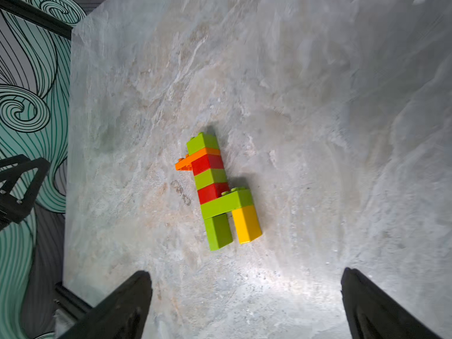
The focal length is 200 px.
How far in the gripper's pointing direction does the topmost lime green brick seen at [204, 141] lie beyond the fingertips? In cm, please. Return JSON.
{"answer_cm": 19.1}

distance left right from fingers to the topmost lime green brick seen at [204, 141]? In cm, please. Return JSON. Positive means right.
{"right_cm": -5.3}

